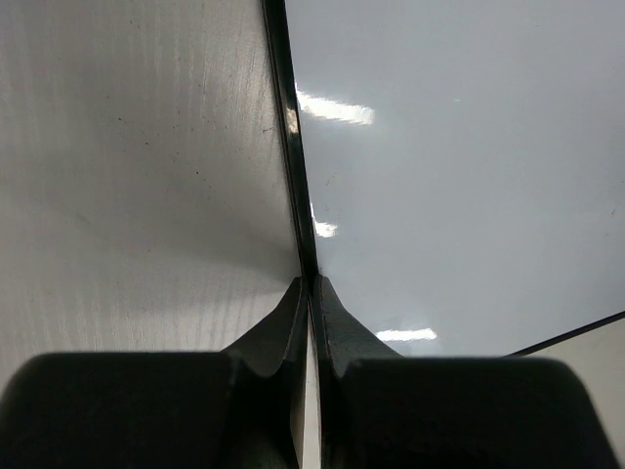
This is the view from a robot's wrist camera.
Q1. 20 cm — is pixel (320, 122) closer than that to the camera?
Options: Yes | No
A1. Yes

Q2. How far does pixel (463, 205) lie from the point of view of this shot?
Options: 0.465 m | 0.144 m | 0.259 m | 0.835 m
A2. 0.144 m

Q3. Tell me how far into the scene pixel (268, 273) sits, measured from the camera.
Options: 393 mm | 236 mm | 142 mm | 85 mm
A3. 142 mm

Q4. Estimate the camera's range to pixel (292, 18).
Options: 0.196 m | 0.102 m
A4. 0.102 m

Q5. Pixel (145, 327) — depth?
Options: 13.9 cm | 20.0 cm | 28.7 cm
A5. 13.9 cm

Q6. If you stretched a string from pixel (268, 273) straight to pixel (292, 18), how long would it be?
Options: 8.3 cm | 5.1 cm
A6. 8.3 cm

